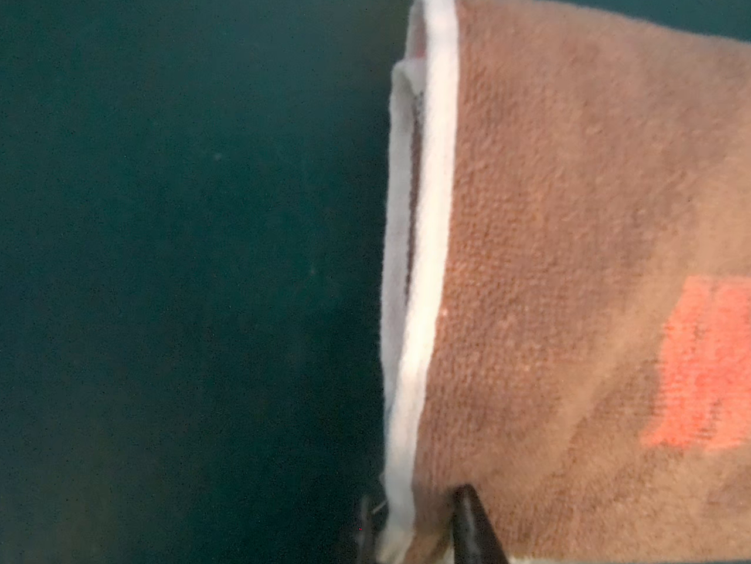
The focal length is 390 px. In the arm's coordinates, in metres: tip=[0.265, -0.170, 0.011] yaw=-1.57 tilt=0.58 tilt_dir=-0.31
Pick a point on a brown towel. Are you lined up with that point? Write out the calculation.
Brown towel: at (682, 263)
Spot straight below the gripper: (408, 494)
Gap right in the image ≈ 0.059 m
Gap up in the image ≈ 0.051 m
Image right, in the arm's axes = (cos(yaw), sin(yaw)) = (cos(-1.57), sin(-1.57)) = (0.001, -1.000)
Image up, in the arm's axes = (-sin(yaw), cos(yaw)) = (1.000, 0.001)
Move = gap right × image right + gap up × image up = 0.059 × (0.001, -1.000) + 0.051 × (1.000, 0.001) = (0.051, -0.059) m
New position = tip + move = (0.265, -0.170) + (0.051, -0.059) = (0.316, -0.229) m
Distance to move = √(0.051² + (-0.059)²) = 0.078 m
Lined up (within 0.02 m)? 0.078 ≥ 0.02, so no
